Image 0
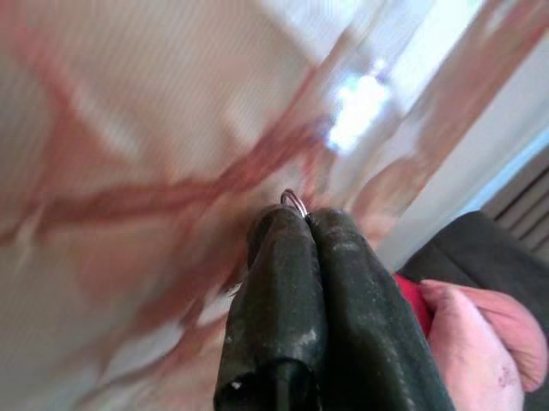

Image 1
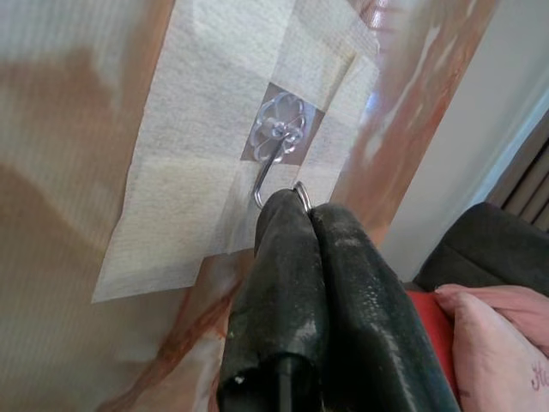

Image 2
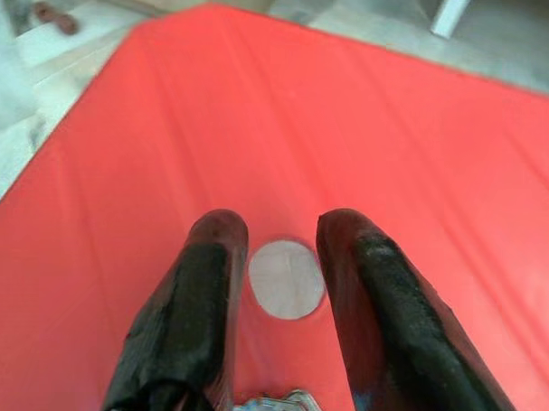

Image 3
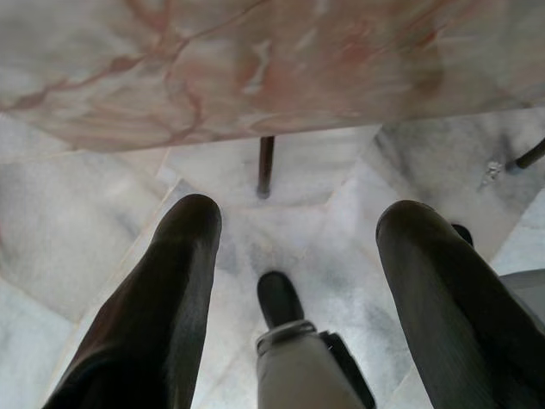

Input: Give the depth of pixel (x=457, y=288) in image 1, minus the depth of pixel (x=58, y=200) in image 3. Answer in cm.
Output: 18.7 cm
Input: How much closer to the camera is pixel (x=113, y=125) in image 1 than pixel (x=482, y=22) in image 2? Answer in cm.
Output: 71.0 cm
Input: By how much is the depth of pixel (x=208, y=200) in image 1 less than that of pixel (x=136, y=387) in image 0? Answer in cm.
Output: 2.6 cm
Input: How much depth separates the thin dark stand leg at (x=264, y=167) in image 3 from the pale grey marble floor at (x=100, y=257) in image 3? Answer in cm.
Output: 11.4 cm
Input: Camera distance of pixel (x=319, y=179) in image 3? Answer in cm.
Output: 65.2 cm
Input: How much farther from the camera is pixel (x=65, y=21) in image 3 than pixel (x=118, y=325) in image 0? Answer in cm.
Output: 5.4 cm
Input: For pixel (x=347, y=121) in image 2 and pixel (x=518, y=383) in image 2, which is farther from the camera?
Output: pixel (x=347, y=121) in image 2
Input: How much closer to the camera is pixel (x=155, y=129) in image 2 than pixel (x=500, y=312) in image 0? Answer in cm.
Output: 64.8 cm
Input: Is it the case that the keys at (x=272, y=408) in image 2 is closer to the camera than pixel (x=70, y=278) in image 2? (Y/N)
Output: Y
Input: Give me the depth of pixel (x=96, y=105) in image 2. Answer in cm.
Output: 17.0 cm
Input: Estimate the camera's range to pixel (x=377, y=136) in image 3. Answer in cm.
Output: 65.4 cm
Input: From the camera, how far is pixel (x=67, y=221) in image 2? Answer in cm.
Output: 14.7 cm
